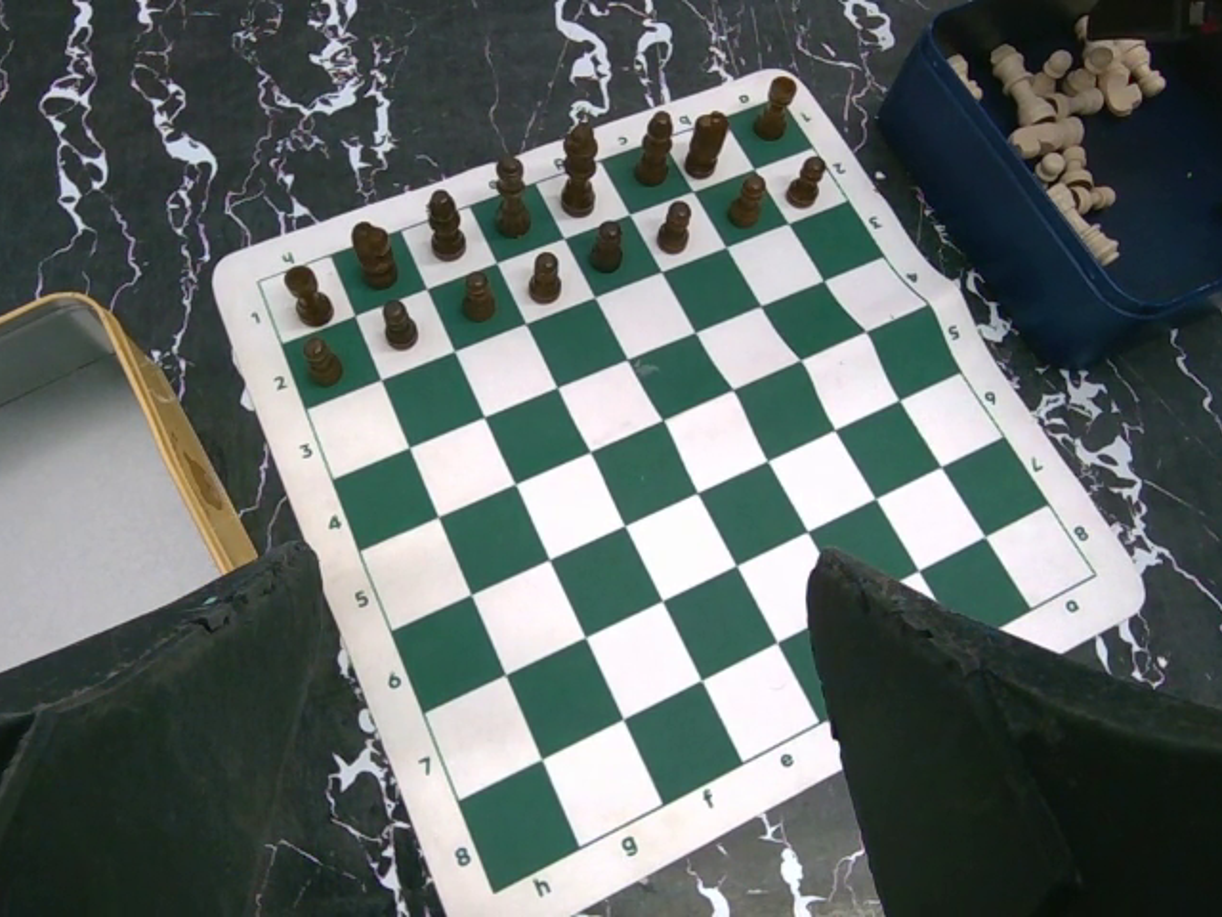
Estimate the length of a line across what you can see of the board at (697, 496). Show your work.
Real span ~ 28.5 cm
Endpoints: (590, 215), (808, 786)
Span in pixels = sqrt((808 - 590)**2 + (786 - 215)**2) = 611 px
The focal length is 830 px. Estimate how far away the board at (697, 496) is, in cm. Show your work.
Distance = focal length * real span / span in pixels = 830 * 28.5 / 611 = 38.7 cm
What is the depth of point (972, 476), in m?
0.383
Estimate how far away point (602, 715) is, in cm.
34.1
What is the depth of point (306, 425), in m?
0.377
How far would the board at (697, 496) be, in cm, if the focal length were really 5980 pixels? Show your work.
Distance = focal length * real span / span in pixels = 5980 * 28.5 / 611 = 278.9 cm
